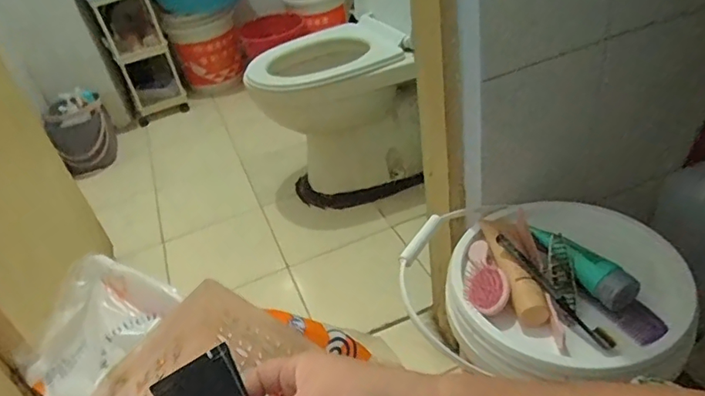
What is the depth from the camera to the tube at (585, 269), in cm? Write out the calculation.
Opposite edges: (530, 227), (627, 306)
Actual size parallel to the image plane ≈ 15.7 cm
Size in the image = √((627 - 530)² + (306 - 227)²) = 125 px
Focal length ≈ 510 px
Distance from the camera = focal length · actual size / size in the image = 510 · 15.7 / 125 = 64.1 cm
